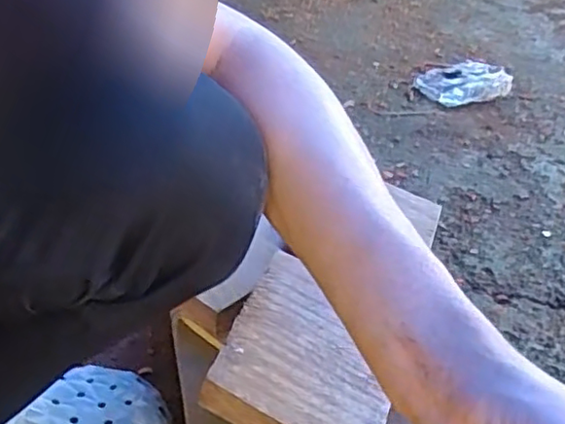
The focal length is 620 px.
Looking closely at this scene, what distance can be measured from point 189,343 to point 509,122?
751mm

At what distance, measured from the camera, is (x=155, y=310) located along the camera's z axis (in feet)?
1.054

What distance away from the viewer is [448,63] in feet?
3.983

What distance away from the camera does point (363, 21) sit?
1.477 metres

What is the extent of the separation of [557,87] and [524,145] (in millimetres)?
231

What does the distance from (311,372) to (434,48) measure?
1008 mm

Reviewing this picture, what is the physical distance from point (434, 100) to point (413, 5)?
460 mm

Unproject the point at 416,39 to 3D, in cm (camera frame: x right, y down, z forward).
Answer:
(29.6, -38.0, 135.4)

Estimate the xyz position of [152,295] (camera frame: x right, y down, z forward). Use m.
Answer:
(-0.066, 0.042, 0.314)

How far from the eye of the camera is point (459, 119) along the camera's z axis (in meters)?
1.074

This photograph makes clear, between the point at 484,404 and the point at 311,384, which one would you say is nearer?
the point at 484,404

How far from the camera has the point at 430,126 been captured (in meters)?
1.065

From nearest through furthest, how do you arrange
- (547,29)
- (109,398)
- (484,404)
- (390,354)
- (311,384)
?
(484,404) → (390,354) → (311,384) → (109,398) → (547,29)

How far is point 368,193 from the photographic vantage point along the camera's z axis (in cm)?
32.1

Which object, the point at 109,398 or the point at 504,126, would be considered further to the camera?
the point at 504,126

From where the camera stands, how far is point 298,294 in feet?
1.624

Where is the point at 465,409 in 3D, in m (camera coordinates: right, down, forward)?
(0.076, 0.083, 0.256)

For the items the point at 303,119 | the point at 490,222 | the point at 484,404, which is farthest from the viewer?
the point at 490,222

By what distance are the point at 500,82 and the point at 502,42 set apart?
22.4 cm

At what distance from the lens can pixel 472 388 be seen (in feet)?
0.846

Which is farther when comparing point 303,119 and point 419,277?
point 303,119

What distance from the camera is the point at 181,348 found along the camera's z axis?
0.558m

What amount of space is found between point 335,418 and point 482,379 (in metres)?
0.189
